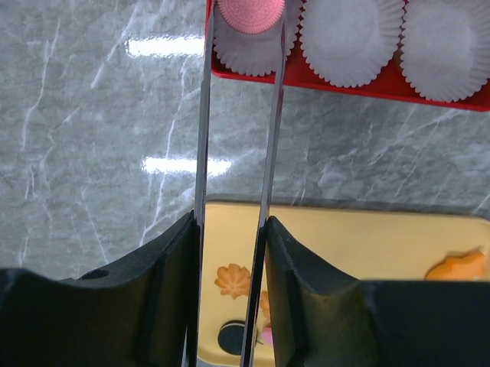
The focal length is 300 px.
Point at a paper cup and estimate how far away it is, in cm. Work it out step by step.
Location: (349, 38)
Edges: (301, 43), (397, 43)
Apparent size = 397 - 301 = 96 px
True size: about 6.7 cm
Depth = focal length * true size / apparent size = 300 * 6.7 / 96 = 20.9 cm
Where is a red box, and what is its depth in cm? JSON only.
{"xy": [390, 86], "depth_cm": 22.2}
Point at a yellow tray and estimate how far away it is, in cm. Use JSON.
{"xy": [371, 245], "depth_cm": 29.7}
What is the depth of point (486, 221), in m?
0.269
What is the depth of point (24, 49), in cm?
25.9
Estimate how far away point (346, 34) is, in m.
0.228
